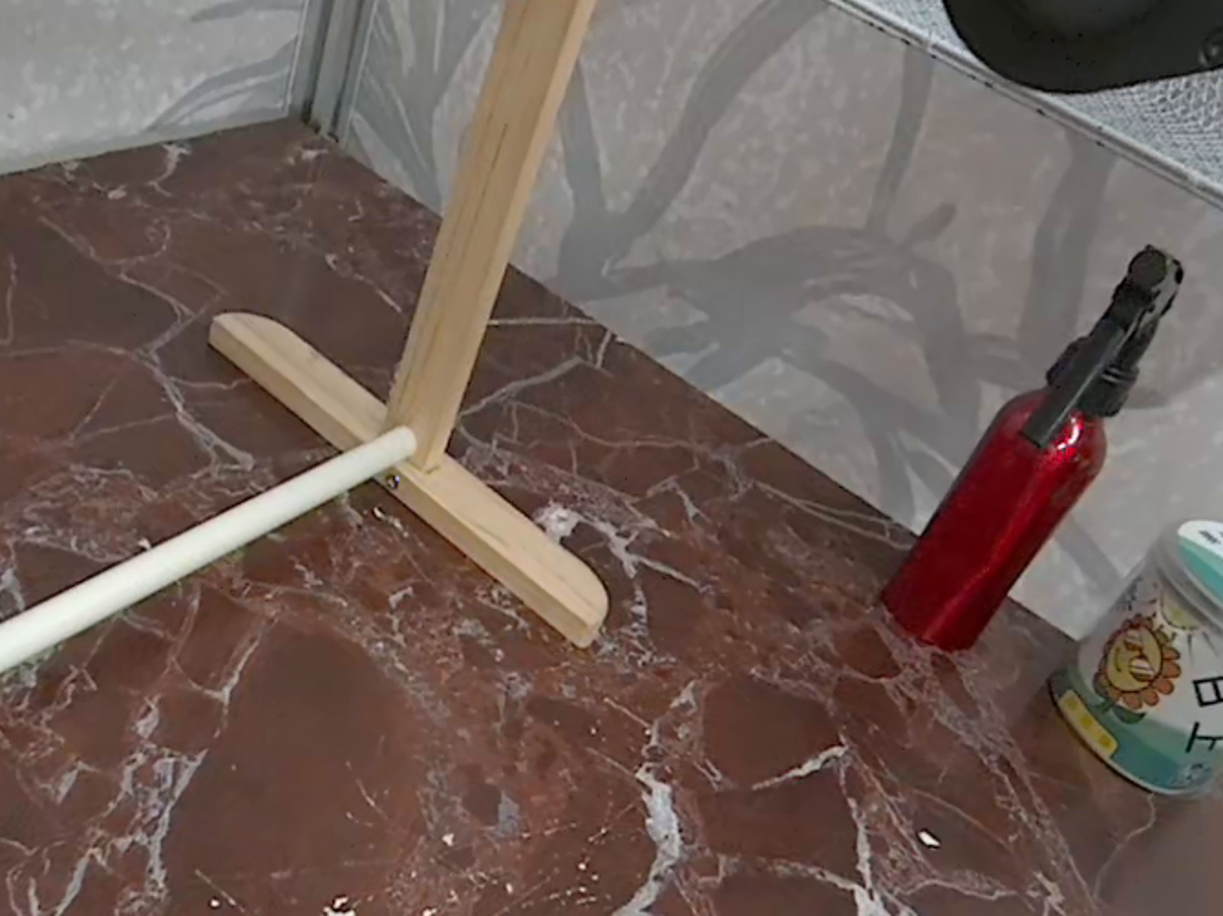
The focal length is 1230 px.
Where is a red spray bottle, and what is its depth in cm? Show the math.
Pixel: (1006, 498)
Edge pixels: (909, 636), (1178, 263)
Size in the image = sqrt((1178 - 909)^2 + (636 - 263)^2) = 460 px
Physical size ≈ 18.7 cm
Distance = focal length * physical size / size in the image = 1230 * 18.7 / 460 = 50.0 cm
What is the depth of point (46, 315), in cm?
54.9
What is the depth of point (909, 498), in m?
0.72
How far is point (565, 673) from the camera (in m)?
0.48
